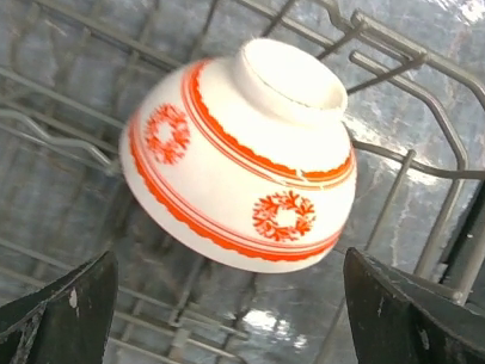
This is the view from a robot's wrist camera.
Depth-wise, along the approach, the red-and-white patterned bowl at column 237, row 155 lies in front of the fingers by 4 centimetres.
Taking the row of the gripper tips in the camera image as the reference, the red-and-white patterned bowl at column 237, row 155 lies above it.
